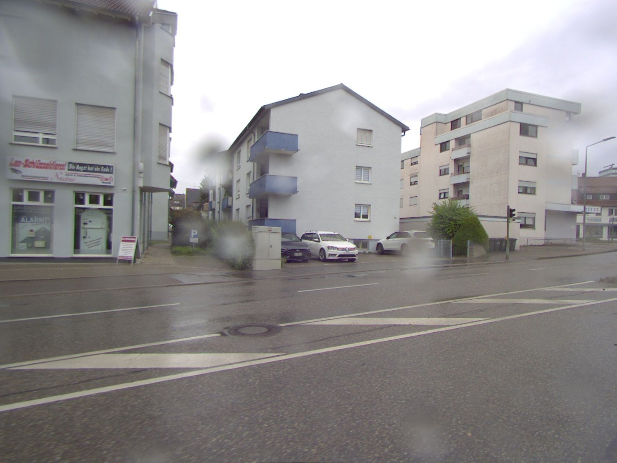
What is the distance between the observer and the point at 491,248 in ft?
89.7

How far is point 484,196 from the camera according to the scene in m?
39.9

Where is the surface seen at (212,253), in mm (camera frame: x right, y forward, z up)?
(-5331, 20971, -1163)

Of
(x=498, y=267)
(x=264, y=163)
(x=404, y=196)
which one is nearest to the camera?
(x=498, y=267)

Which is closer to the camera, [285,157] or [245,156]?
[285,157]

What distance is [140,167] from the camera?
15610 millimetres

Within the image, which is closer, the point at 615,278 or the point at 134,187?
the point at 615,278

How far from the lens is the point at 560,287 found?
1052cm

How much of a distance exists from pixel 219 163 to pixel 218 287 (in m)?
34.2

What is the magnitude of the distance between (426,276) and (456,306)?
485cm

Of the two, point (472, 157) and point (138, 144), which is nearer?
point (138, 144)

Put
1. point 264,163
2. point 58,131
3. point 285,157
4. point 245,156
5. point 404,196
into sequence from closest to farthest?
point 58,131 → point 285,157 → point 264,163 → point 245,156 → point 404,196

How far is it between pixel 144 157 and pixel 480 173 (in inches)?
1383

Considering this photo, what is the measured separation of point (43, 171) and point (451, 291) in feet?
47.6

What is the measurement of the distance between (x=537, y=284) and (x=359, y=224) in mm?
16900

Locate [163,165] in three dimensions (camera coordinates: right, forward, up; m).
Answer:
(-6.59, 17.12, 2.85)

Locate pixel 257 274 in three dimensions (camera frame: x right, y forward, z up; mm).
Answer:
(-1877, 13995, -1523)

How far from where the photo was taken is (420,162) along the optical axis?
49840 millimetres

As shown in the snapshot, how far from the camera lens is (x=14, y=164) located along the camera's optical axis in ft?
44.6

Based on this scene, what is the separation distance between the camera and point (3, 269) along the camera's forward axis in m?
11.6

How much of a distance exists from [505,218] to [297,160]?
44.4ft

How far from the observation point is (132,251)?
1477 centimetres

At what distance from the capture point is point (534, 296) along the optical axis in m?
8.97
